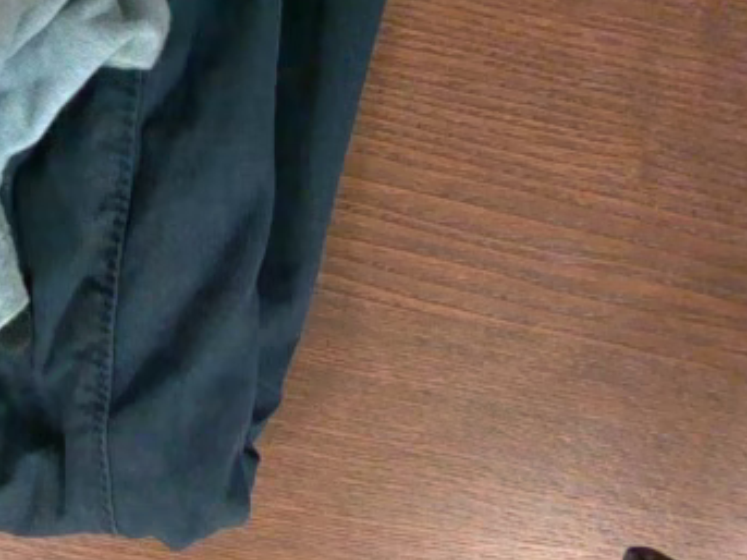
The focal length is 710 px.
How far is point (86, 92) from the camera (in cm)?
16.4
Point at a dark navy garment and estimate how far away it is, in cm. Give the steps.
Position in the image: (88, 428)
Endpoints: (10, 189), (313, 277)
Size in pixels = √((313 - 10)² + (277 - 189)²) = 316 px
Physical size ≈ 8.2 cm
Distance = focal length × physical size / size in pixels = 710 × 8.2 / 316 = 18.4 cm
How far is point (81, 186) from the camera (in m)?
0.17
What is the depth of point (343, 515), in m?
0.24
